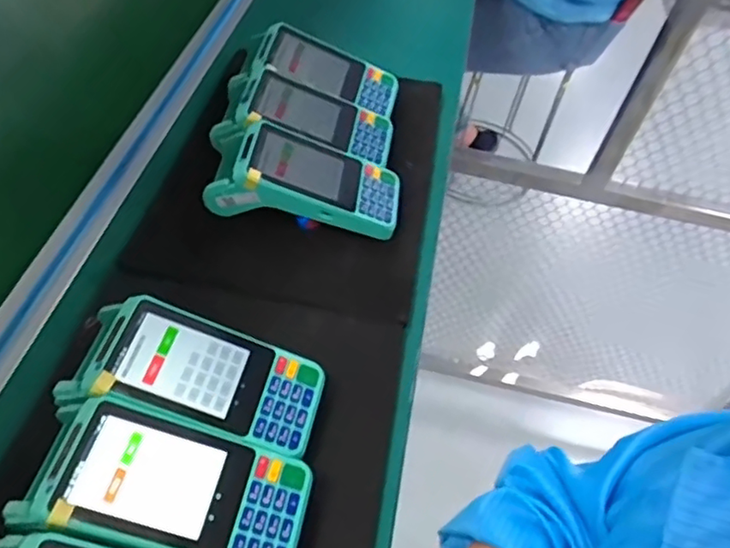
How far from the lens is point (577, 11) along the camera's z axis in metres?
1.40

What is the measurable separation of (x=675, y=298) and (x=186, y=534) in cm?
98.8

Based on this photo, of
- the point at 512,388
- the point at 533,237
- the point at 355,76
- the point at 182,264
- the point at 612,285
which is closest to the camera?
the point at 182,264

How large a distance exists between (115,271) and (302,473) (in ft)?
0.79

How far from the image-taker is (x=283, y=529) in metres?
0.36

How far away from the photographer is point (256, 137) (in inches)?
21.00

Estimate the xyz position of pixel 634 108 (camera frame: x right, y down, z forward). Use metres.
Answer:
(0.345, -0.212, 0.768)

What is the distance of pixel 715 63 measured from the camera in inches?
28.34

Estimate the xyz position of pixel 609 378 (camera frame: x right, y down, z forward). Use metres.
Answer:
(0.514, 0.221, 1.261)

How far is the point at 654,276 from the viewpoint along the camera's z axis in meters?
1.03

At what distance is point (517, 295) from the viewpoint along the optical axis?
1096 millimetres

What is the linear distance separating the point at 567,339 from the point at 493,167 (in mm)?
522

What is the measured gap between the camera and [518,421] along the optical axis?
1.34 meters

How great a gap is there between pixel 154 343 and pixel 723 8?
670 mm

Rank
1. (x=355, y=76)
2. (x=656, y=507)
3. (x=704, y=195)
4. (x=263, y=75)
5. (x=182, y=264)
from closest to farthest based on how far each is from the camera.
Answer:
(x=656, y=507) < (x=182, y=264) < (x=263, y=75) < (x=355, y=76) < (x=704, y=195)

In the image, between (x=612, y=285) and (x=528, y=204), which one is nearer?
(x=528, y=204)

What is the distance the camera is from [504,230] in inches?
37.56

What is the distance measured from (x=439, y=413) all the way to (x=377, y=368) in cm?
87.2

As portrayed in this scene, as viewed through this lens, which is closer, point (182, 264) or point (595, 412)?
point (182, 264)

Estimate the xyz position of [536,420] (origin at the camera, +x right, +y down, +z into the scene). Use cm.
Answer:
(38.3, 32.8, 133.8)

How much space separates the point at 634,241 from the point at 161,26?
1.25m

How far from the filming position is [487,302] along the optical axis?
3.663 ft

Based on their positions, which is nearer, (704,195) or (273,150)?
(273,150)
